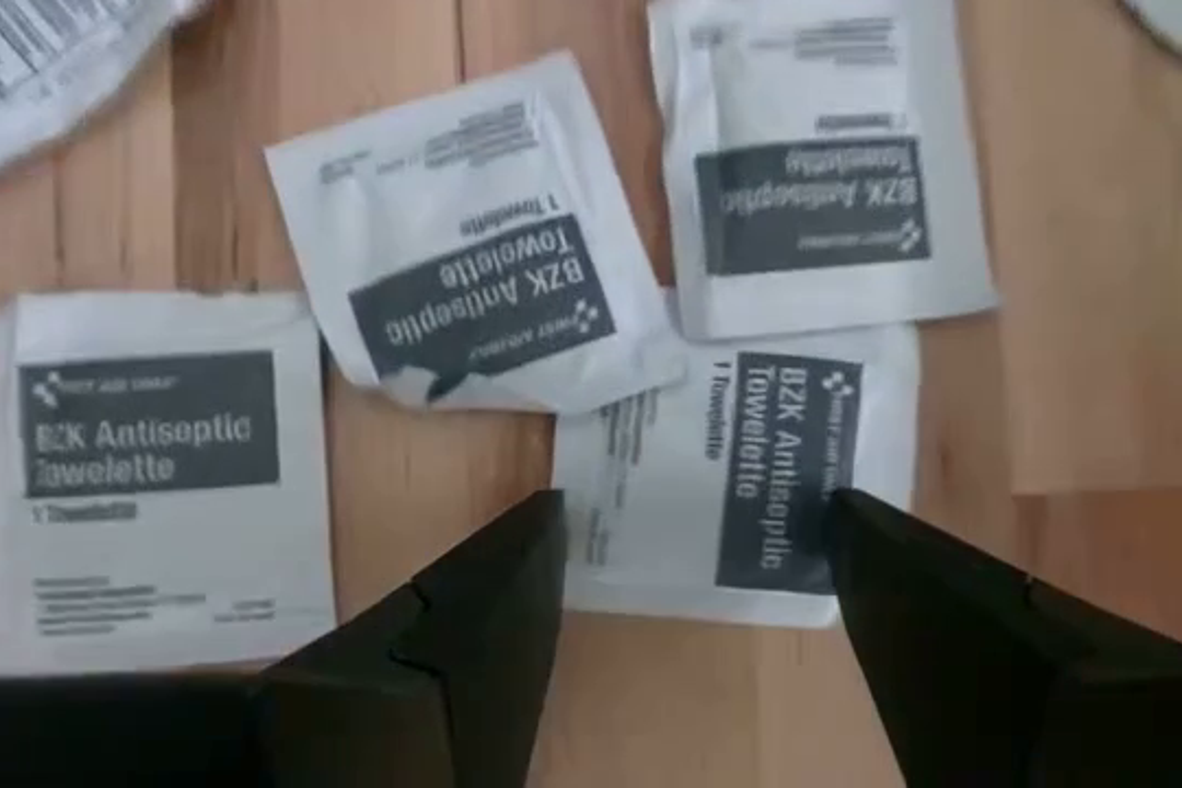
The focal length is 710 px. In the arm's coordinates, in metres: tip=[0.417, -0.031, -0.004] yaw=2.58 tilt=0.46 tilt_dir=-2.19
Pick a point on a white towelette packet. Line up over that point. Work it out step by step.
White towelette packet: pixel (740, 487)
Where the gripper would land: (704, 514)
Offset right in the picture ≈ 0.005 m
Offset up in the picture ≈ 0.005 m
Picture right, in the arm's axes = (cos(yaw), sin(yaw)) = (cos(2.58), sin(2.58)) = (-0.846, 0.533)
Picture up, in the arm's axes = (-sin(yaw), cos(yaw)) = (-0.533, -0.846)
Move = offset right · picture right + offset up · picture up = 0.005 · (-0.846, 0.533) + 0.005 · (-0.533, -0.846) = (-0.007, -0.002) m
Target = tip + move = (0.417, -0.031) + (-0.007, -0.002) = (0.410, -0.033) m
Distance to move = √((-0.007)² + (-0.002)²) = 0.007 m
Lined up already (within 0.02 m)? 0.007 < 0.02, so yes
